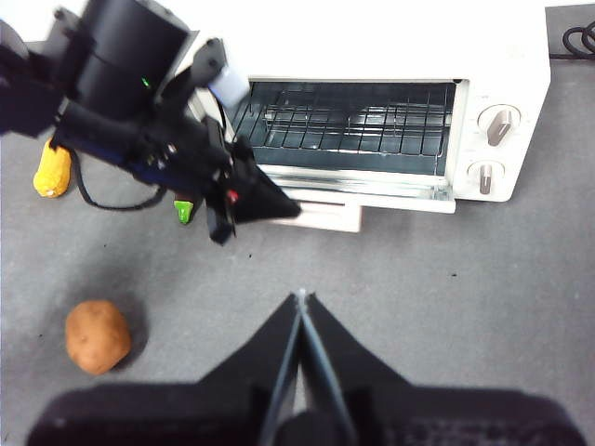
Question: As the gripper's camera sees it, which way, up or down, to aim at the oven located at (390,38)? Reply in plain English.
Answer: Go up.

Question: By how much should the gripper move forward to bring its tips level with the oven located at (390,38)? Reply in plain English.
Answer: 34.4 cm from the fingertips.

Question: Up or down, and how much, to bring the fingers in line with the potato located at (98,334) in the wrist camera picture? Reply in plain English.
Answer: Approximately 20.4 cm down.

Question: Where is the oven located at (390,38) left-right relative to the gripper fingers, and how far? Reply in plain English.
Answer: Close to 8.4 cm right.

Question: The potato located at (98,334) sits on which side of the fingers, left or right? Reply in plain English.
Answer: Left for the potato located at (98,334).

